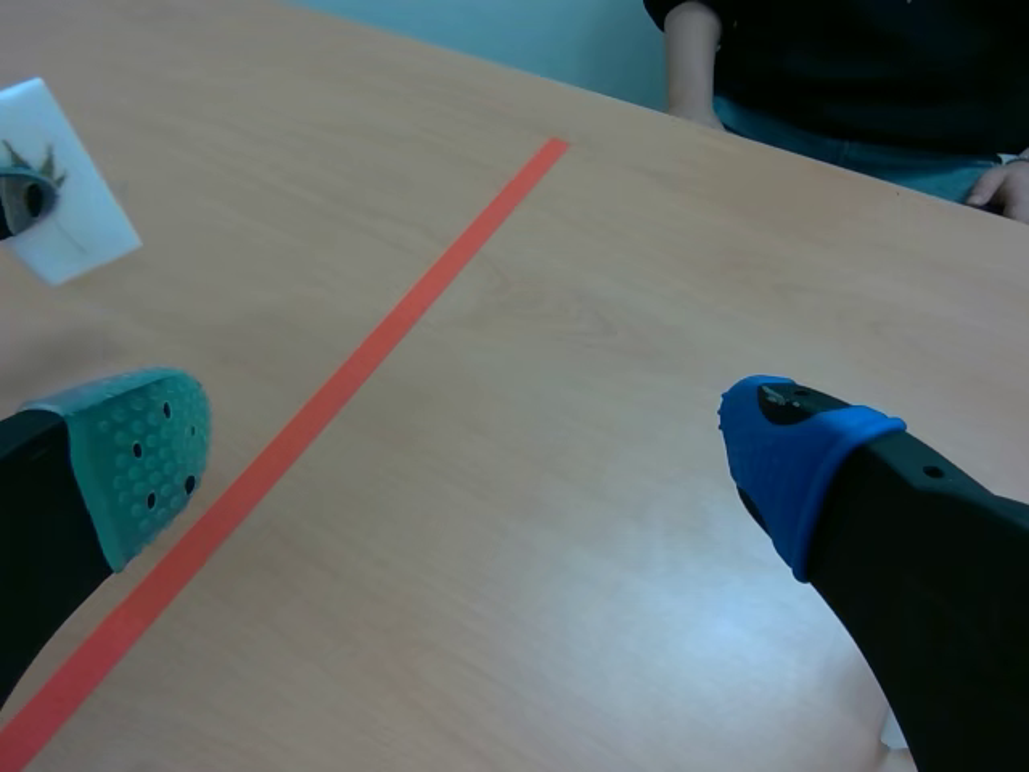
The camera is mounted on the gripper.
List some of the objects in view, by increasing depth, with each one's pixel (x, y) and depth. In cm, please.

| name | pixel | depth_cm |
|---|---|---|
| red tape strip | [74, 681] | 27.9 |
| white card | [87, 229] | 31.4 |

